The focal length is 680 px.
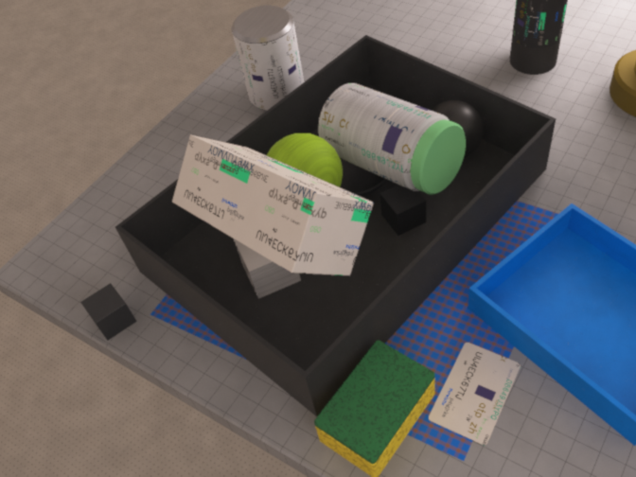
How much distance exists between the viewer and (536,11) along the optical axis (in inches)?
31.23

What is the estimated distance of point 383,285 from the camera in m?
0.684

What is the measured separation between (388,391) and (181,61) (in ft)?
6.403

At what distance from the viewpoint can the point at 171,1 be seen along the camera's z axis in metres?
2.556

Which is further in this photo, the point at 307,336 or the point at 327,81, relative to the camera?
the point at 327,81

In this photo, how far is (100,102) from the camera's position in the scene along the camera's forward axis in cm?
222.4

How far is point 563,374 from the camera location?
0.582m

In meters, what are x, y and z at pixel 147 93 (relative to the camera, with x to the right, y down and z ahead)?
(-0.548, -0.467, 2.227)

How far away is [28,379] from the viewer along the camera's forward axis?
5.266 feet

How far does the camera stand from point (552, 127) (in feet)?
2.311

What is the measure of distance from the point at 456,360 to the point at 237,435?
932 millimetres

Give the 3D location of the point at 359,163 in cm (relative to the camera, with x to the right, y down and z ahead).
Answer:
(4.3, -7.9, 71.3)

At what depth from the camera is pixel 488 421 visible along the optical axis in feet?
1.916

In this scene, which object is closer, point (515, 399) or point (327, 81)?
point (515, 399)

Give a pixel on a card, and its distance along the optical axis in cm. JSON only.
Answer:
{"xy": [474, 393], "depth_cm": 60.2}

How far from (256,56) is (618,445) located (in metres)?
0.560

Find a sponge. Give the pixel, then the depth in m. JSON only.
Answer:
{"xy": [376, 408], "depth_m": 0.564}

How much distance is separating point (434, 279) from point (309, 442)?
0.195 meters

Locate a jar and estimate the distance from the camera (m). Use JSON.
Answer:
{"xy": [393, 138], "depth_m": 0.664}
